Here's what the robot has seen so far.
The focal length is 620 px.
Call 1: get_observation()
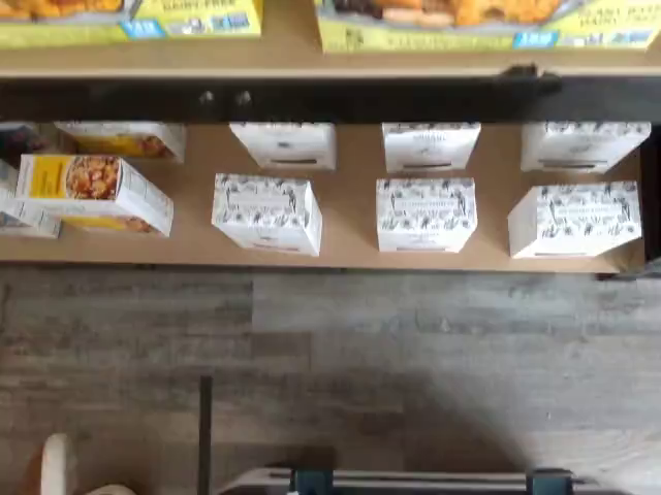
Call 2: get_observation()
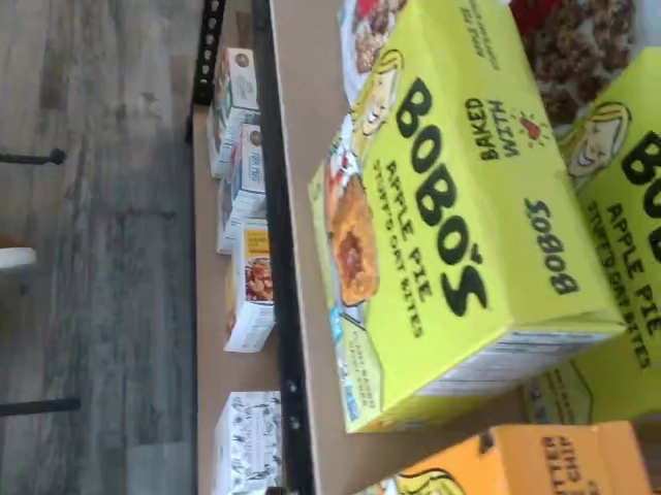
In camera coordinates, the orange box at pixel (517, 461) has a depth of 0.177 m.
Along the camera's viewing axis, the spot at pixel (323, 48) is 0.456 m out.
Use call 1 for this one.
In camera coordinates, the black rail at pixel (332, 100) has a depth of 0.339 m.
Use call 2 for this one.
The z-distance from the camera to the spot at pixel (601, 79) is 0.372 m.
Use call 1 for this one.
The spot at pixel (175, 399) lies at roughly 1.012 m from the camera.
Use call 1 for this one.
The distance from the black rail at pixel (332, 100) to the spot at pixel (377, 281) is 0.686 m.
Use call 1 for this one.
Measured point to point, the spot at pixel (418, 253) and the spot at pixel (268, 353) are 0.296 m apart.
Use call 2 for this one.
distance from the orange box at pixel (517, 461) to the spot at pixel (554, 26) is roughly 0.322 m
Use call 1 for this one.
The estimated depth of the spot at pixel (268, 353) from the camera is 1.008 m.
